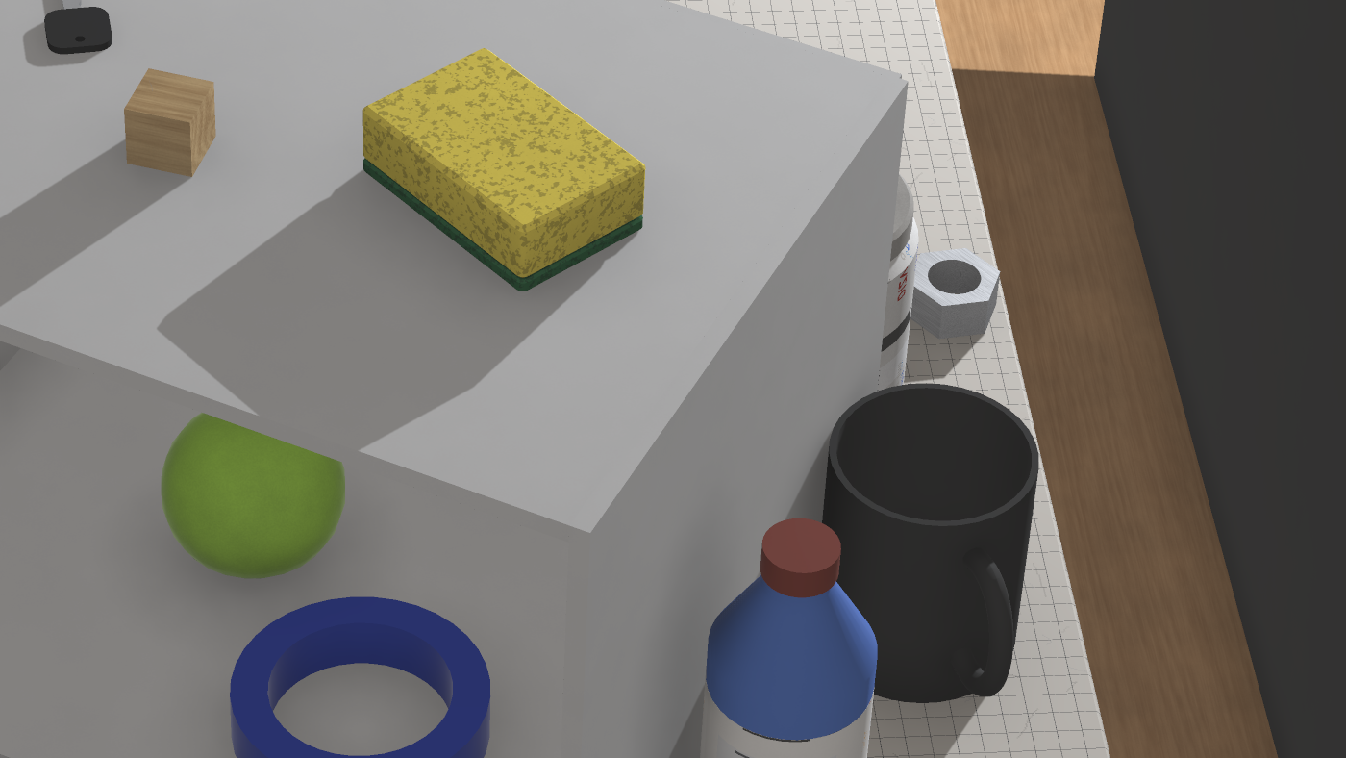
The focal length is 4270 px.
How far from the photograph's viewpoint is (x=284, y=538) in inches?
70.67

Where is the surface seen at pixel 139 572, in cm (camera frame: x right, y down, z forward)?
(-22.9, 8.3, 183.5)

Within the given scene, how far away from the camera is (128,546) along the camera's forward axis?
1.847 meters

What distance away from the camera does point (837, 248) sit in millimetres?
1703

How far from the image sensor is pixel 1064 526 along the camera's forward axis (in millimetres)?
2854

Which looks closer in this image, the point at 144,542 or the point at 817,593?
the point at 817,593

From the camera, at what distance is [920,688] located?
1802mm

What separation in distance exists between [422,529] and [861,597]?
0.207m

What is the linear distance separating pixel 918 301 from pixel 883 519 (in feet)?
0.842

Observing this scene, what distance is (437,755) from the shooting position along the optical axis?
1730 millimetres

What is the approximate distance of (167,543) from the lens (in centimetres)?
184.9

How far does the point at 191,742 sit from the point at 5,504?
0.547 feet

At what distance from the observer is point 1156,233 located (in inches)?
118.88

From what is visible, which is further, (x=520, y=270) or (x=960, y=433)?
(x=960, y=433)

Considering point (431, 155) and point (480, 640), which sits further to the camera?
point (480, 640)

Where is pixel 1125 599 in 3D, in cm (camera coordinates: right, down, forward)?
(29.7, 14.5, 280.4)

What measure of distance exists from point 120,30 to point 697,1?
507 mm

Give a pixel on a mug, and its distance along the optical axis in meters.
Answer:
(934, 568), 1.756 meters
